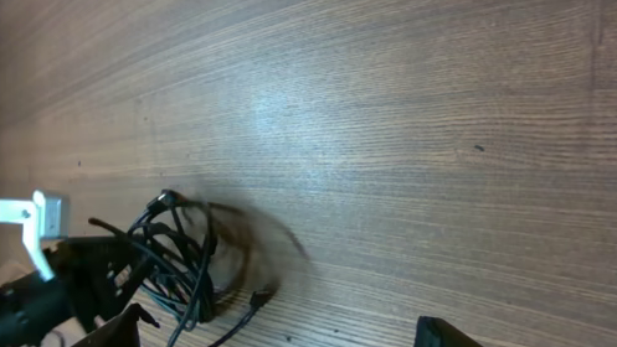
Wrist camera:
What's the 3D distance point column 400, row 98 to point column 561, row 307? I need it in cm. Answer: 17.8 cm
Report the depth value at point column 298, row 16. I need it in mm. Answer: 369 mm
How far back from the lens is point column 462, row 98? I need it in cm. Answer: 29.2 cm
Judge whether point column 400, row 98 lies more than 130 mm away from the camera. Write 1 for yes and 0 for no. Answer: 1
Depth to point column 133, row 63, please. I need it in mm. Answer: 519 mm
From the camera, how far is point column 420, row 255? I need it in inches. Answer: 12.2 in
